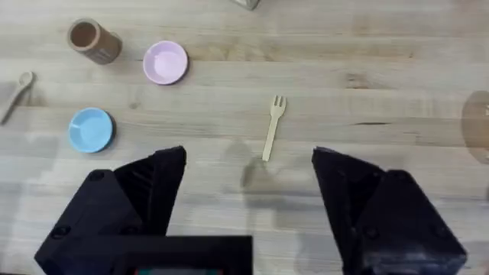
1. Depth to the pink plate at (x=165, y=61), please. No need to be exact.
roughly 49 cm
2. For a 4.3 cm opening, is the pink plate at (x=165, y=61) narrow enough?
no
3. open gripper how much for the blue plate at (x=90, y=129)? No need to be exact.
roughly 8 cm
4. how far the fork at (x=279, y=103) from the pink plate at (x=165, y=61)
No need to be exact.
roughly 21 cm
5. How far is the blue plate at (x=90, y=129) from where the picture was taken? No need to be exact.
roughly 49 cm
